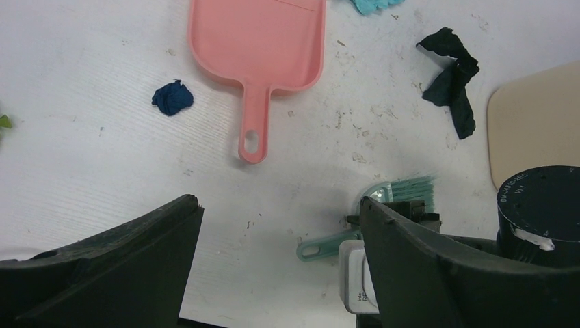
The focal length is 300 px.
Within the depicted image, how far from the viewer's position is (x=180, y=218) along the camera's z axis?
4.77 inches

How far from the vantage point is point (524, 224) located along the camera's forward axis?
15.6 centimetres

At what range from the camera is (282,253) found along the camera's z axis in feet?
1.08

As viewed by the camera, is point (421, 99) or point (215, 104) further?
point (421, 99)

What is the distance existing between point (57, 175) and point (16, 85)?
8.3cm

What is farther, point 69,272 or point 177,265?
point 177,265

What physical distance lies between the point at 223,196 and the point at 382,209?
21.9cm

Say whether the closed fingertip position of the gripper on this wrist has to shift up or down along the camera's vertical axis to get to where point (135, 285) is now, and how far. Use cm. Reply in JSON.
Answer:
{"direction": "down", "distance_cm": 1.8}

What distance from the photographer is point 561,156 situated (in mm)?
344

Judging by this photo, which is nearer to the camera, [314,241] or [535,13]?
[314,241]

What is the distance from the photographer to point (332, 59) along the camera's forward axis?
35.1 cm

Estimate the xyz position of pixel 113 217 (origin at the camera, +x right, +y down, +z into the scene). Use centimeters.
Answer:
(-16.4, 4.7, 27.5)

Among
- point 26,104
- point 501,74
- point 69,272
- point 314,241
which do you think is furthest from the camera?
point 501,74

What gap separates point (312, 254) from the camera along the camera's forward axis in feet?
1.12

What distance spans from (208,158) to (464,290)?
0.899 ft

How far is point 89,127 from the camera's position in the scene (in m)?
0.27

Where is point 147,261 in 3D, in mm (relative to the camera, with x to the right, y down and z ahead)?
(-45, 30, 95)

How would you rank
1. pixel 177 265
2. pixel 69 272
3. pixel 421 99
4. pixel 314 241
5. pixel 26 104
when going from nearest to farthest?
pixel 69 272 < pixel 177 265 < pixel 26 104 < pixel 314 241 < pixel 421 99

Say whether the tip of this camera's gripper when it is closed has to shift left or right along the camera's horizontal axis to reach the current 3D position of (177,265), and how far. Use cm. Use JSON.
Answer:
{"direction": "left", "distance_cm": 3.9}

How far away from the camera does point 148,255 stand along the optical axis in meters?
0.10

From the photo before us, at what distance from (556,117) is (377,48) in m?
0.23

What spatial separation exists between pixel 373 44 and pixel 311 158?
0.17m

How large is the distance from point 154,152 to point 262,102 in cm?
11.6

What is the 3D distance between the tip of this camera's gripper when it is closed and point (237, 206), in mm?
172

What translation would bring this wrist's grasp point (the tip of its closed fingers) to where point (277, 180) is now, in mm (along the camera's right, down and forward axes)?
(-7, -3, 178)

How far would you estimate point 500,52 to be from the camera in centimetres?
44.4

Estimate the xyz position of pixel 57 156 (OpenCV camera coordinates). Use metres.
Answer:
(-0.206, -0.010, 0.260)
